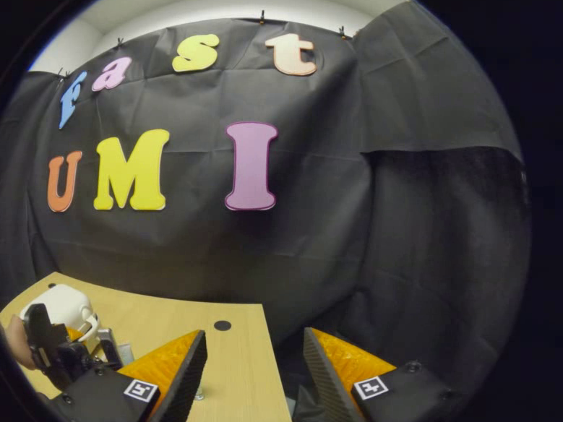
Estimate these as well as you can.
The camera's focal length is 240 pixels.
**Question:** camera to the spot at column 361, row 107 distance pls
**Answer:** 804 millimeters

**Question:** camera to the spot at column 105, row 155 distance pls
**Answer:** 641 millimeters

**Question:** camera to the spot at column 290, row 103 distance pls
**Answer:** 713 millimeters

